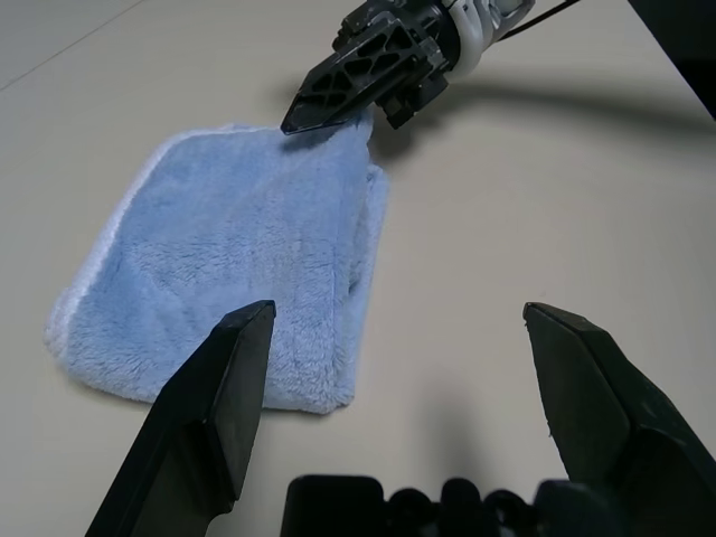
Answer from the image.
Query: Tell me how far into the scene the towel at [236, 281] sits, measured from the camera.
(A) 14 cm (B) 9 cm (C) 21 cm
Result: C
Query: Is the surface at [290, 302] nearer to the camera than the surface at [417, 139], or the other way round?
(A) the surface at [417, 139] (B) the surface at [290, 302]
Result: B
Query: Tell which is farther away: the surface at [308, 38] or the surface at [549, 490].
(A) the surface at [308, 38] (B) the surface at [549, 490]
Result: A
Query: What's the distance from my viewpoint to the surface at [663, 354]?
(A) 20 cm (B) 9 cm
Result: A
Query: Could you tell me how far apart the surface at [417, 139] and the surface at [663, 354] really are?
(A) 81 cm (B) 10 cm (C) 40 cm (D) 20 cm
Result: D
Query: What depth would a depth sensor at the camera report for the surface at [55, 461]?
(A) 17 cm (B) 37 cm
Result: A
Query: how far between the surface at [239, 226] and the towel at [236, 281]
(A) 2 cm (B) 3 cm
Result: B
